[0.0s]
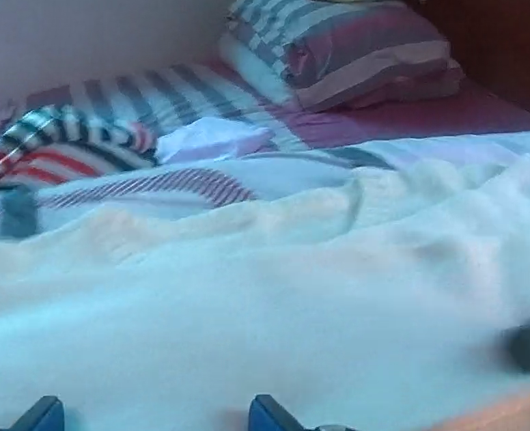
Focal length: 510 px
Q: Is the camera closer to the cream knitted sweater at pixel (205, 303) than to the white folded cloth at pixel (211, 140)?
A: Yes.
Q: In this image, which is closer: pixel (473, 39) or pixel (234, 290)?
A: Pixel (234, 290).
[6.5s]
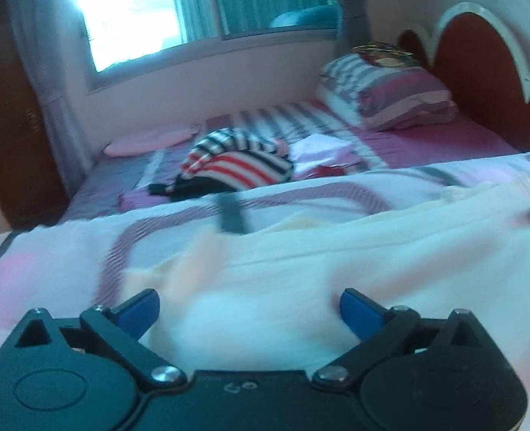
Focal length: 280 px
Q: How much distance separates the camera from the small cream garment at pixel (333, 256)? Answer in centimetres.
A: About 19.7 centimeters.
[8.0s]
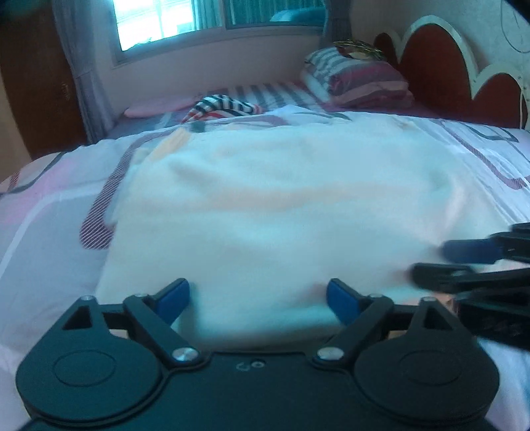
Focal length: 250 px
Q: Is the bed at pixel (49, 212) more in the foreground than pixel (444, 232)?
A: No.
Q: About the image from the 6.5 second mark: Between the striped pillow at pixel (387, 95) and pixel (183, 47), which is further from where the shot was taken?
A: Pixel (183, 47).
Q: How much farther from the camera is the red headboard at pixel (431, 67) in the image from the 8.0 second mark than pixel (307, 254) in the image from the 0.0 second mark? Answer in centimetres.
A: 76.6 centimeters.
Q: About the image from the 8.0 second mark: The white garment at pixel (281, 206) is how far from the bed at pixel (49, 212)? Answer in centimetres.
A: About 29.0 centimeters.
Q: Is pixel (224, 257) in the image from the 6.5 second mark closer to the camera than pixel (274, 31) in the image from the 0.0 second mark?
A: Yes.
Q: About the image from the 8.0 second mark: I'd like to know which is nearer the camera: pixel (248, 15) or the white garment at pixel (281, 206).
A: The white garment at pixel (281, 206).
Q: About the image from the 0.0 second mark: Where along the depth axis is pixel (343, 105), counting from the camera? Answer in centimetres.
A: About 127.6 centimeters.
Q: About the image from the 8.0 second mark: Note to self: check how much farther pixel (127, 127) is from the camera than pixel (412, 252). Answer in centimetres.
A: About 107.5 centimeters.
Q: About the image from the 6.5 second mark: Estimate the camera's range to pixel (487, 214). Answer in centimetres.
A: About 20.3 centimeters.
